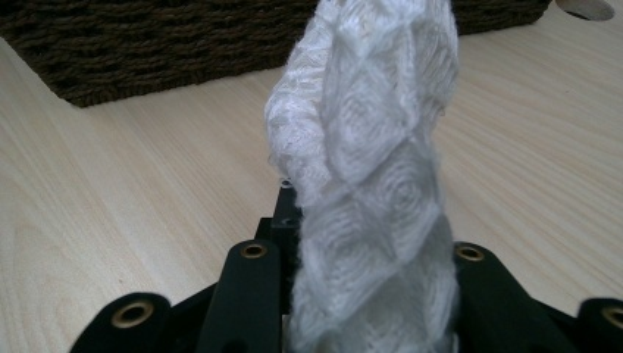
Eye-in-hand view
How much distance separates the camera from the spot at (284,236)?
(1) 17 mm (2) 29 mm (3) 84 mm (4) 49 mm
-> 3
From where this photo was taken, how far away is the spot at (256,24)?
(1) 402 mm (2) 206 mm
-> 2
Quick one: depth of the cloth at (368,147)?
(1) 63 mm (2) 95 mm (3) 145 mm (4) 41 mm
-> 1
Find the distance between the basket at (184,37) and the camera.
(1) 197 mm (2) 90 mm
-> 1
